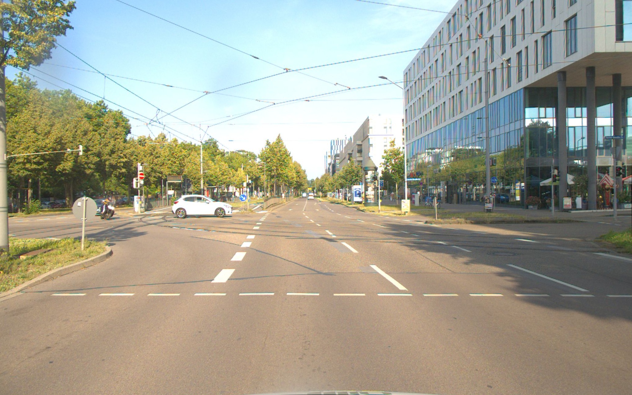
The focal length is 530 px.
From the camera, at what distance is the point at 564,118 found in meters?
42.6

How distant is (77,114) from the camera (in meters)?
64.4

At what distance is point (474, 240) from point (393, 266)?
21.6 ft

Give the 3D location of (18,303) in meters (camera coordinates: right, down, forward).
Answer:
(-4.24, 1.47, 7.46)

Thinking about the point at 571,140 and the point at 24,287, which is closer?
the point at 24,287

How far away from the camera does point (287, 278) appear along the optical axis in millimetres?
9498

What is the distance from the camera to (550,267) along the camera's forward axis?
430 inches

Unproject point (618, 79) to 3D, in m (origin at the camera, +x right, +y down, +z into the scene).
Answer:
(24.44, -9.00, 43.73)

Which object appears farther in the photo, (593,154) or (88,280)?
(593,154)

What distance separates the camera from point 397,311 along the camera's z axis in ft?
22.6

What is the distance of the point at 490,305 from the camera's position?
7.31 meters

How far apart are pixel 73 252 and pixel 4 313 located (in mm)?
6344

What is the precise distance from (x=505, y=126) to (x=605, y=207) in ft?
48.1

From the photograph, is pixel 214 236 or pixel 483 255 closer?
pixel 483 255

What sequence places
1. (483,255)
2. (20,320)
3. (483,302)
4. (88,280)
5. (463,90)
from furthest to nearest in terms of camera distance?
1. (463,90)
2. (483,255)
3. (88,280)
4. (483,302)
5. (20,320)

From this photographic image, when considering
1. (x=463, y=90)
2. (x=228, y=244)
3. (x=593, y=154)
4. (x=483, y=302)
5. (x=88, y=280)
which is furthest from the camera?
(x=463, y=90)

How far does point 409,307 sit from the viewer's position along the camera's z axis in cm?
711

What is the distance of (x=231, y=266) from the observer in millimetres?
11049

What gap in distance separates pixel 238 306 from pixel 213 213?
95.6 ft

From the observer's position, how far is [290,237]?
18.2m

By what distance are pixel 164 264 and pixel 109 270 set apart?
1251 millimetres

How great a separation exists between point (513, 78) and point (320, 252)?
44.0 meters

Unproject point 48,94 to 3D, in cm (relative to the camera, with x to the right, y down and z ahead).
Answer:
(-3758, -1314, 7317)
